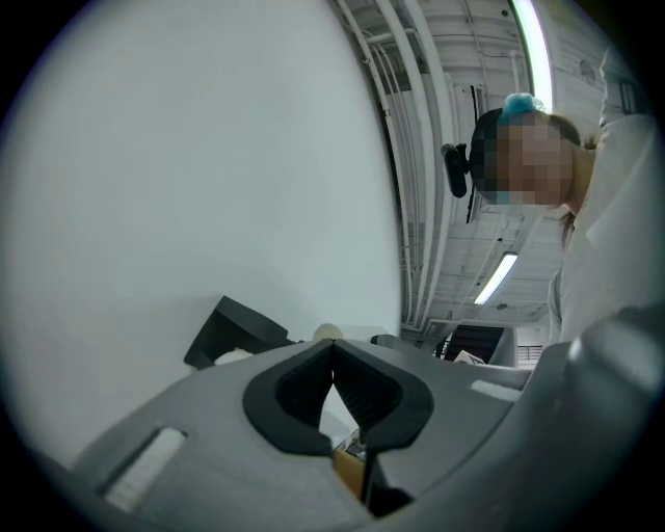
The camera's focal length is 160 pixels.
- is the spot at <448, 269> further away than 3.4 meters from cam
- Nope.
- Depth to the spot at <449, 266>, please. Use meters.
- 2.387 meters.
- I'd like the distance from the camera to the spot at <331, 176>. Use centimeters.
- 43.3 centimeters.
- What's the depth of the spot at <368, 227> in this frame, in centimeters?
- 76.4 centimeters.
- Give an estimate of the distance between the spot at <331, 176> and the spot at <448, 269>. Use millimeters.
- 2921 millimeters.
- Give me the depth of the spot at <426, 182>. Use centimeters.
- 122.2 centimeters.
